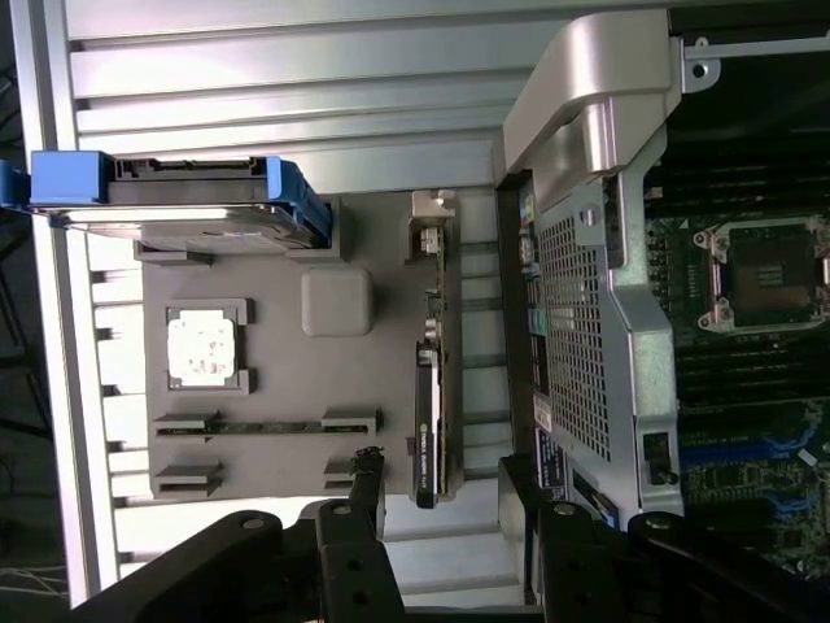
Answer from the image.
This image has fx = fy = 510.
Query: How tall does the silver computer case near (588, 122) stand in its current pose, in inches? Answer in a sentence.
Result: It stands 6 inches high.
